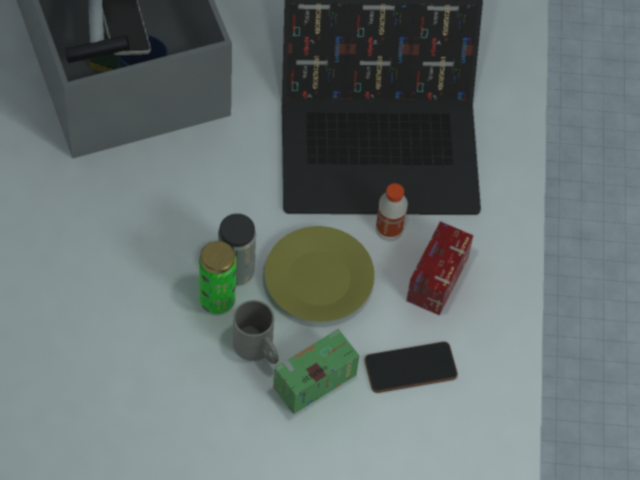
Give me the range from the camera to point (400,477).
311 cm.
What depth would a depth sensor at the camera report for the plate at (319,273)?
330 cm.
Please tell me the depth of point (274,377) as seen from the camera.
315 cm.
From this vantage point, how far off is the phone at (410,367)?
321 cm.
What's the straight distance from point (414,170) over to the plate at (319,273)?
27 cm.
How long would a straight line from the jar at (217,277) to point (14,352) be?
37 cm.
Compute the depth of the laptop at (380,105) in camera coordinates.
348 cm.
